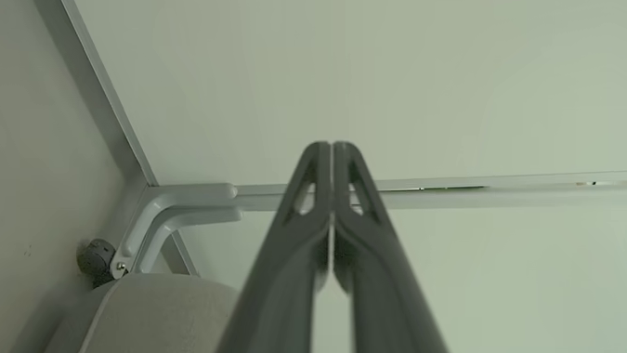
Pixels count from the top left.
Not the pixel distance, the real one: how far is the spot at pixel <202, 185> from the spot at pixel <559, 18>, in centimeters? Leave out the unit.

67.5

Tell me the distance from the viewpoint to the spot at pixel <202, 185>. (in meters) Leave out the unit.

0.902

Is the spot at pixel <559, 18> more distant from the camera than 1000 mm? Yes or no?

no

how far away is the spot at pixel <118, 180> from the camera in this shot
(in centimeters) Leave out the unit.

90.8

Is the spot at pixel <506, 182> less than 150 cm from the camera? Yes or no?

yes

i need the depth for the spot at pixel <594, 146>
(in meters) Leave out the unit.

0.770

